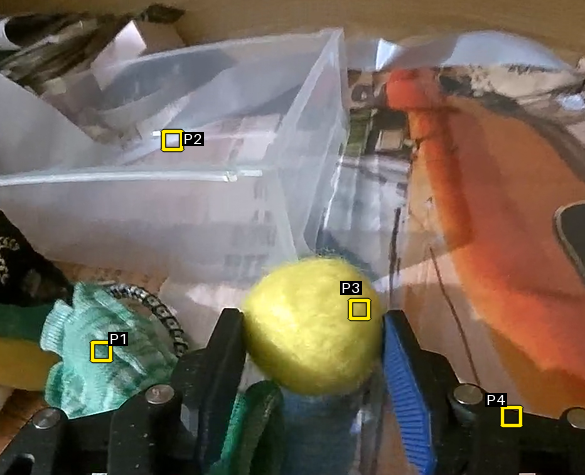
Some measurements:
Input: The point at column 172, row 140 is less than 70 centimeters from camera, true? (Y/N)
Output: Y.
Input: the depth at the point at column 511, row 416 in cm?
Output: 6.4 centimeters.
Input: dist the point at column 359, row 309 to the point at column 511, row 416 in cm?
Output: 5.6 centimeters.
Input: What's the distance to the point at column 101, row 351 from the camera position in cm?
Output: 11.8 centimeters.
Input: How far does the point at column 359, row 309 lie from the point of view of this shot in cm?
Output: 11.1 centimeters.
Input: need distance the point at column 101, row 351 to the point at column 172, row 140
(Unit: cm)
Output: 23.0 centimeters.
